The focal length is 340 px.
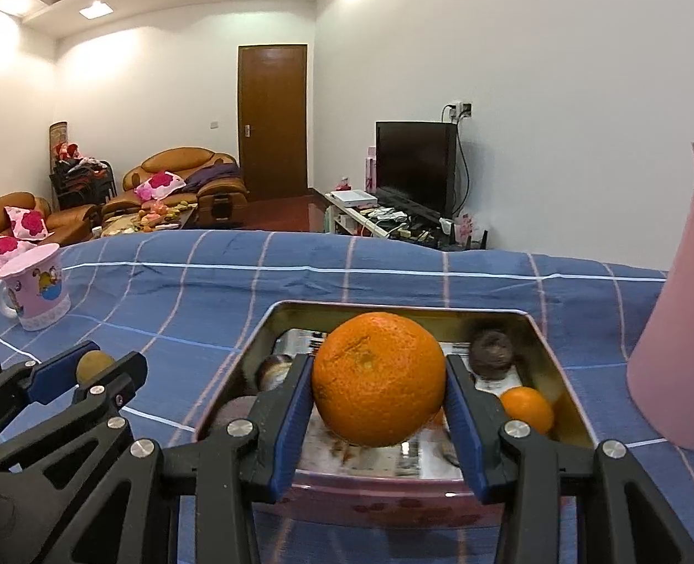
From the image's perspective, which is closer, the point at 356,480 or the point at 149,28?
the point at 356,480

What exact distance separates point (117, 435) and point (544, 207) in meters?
1.358

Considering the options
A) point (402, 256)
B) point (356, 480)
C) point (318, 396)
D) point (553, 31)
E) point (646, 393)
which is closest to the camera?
point (318, 396)

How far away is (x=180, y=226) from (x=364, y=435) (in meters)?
2.050

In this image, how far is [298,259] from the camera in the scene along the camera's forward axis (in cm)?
32.7

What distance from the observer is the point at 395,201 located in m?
1.910

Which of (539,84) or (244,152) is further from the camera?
(244,152)

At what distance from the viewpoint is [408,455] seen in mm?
182

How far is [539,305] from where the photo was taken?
267 millimetres

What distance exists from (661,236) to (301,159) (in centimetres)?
420.8

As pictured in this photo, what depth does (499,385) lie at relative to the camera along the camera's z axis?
0.755ft

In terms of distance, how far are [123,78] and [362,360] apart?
4.775 meters

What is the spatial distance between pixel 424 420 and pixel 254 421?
0.167 ft

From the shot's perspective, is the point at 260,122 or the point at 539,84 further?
the point at 260,122

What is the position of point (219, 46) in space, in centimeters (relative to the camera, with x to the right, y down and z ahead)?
(-166.6, -292.1, 330.0)

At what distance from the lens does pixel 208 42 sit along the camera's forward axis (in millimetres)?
3225

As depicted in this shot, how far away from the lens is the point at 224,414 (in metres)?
0.156

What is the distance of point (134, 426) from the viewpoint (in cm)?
19.2

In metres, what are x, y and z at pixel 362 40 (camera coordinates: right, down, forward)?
(0.091, -2.056, 2.367)

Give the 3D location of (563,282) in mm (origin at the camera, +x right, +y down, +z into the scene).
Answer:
(200, 1, 270)

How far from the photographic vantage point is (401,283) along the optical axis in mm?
299

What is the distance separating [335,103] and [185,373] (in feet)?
11.484

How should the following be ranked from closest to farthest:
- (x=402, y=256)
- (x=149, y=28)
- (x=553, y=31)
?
(x=402, y=256)
(x=553, y=31)
(x=149, y=28)
